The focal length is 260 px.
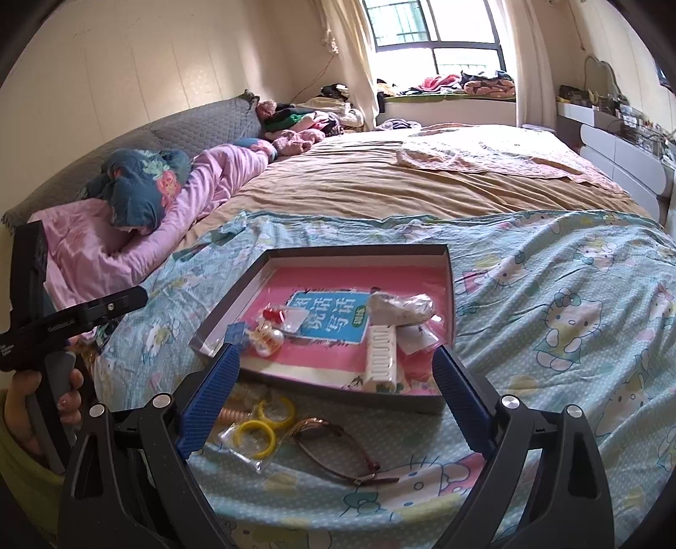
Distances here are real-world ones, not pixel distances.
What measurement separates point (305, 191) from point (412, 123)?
1999 millimetres

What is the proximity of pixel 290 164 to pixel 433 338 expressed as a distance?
121.0 cm

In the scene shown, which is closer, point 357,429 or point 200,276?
point 357,429

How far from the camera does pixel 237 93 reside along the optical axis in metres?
1.84

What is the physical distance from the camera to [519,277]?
28.3 cm

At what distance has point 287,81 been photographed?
7.670 ft

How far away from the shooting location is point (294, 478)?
6.58 inches

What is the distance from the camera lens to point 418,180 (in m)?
0.65

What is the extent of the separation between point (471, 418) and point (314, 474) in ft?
0.55

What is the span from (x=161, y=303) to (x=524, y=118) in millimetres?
2947

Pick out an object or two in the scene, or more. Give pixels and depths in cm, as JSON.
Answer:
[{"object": "bag", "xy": [264, 425], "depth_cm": 20.4}, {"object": "shallow dark-walled box", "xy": [355, 251], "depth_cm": 39.2}, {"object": "white comb clip", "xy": [381, 354], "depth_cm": 22.2}, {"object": "blue floral pillow", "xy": [140, 186], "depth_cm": 51.6}]

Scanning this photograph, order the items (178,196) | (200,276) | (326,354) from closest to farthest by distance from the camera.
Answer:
1. (326,354)
2. (200,276)
3. (178,196)

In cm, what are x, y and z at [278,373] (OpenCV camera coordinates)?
(-6.5, 10.8, 27.4)

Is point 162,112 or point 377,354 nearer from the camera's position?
point 377,354

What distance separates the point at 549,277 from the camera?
0.860 ft

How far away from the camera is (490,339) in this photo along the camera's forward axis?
0.781 ft

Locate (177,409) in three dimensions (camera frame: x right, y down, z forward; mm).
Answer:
(-52, 44, 66)

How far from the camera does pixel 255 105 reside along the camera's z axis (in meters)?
1.83
